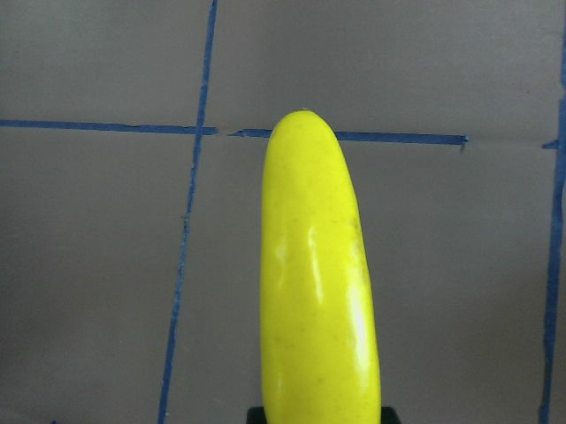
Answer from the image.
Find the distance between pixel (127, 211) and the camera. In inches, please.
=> 20.9 inches
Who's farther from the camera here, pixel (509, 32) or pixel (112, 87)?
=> pixel (112, 87)
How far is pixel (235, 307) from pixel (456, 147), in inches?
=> 11.8 inches
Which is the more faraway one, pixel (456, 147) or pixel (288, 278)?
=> pixel (456, 147)
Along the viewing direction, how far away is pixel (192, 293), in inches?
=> 19.4 inches
